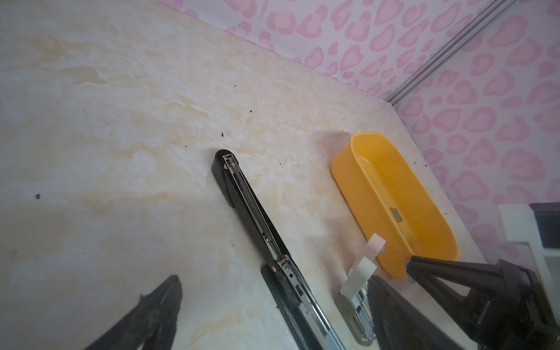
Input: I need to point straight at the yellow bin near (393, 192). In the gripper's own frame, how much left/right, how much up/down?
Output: right by 265 mm, down by 133 mm
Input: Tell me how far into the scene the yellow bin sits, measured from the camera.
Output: about 420 mm
